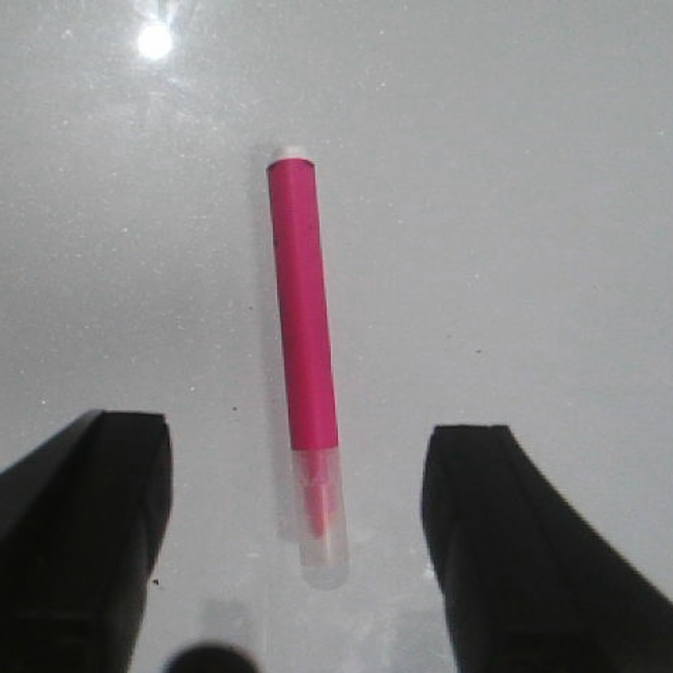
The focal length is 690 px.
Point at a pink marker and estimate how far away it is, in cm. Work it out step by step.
Location: (313, 434)
Endpoints: (289, 147), (327, 585)
Apparent span = sqrt((327 - 289)^2 + (585 - 147)^2) = 440 px
Actual span: about 14.2 cm
Distance from the camera = focal length * actual span / apparent span = 690 * 14.2 / 440 = 22.3 cm
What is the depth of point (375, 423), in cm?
23.0
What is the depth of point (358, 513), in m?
0.226
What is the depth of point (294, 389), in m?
0.219
